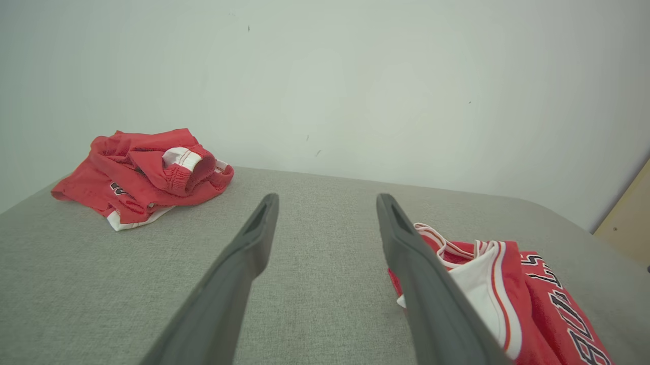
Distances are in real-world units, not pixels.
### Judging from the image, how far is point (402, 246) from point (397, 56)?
58.2 centimetres

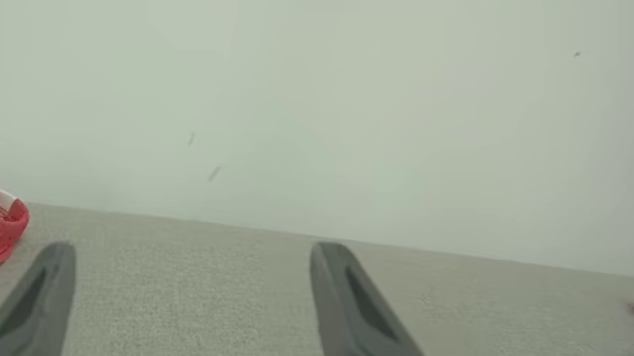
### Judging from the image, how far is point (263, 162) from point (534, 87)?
30.6 centimetres

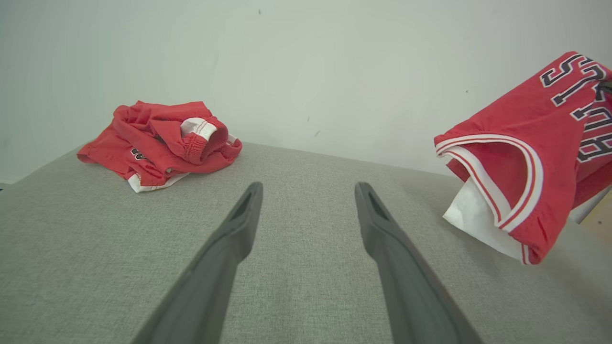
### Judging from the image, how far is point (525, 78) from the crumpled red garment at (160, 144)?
86.6 centimetres

